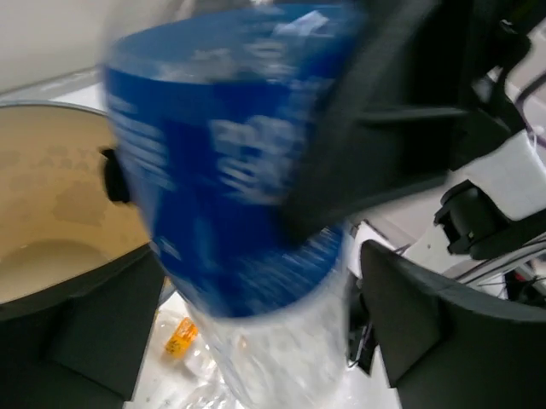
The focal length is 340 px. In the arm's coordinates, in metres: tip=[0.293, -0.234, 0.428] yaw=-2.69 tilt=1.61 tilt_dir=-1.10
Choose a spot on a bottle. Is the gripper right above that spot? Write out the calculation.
Bottle: pixel (220, 168)
Where the gripper would land: (262, 245)
Offset right in the image ≈ -0.042 m
Offset up in the image ≈ -0.033 m (measured in the arm's xy plane; from this camera angle, the point appears above the landing spot)
Image right, in the arm's axes = (cos(yaw), sin(yaw)) = (cos(-2.69), sin(-2.69)) = (-0.900, -0.436)
Image up, in the arm's axes = (-sin(yaw), cos(yaw)) = (0.436, -0.900)
Move = offset right · image right + offset up · image up = -0.042 · (-0.900, -0.436) + (-0.033) · (0.436, -0.900) = (0.023, 0.048) m
New position = tip + move = (0.293, -0.234) + (0.023, 0.048) = (0.316, -0.186) m
Distance to move = √(0.023² + 0.048²) = 0.053 m
Lined up (within 0.02 m)? 0.053 ≥ 0.02, so no
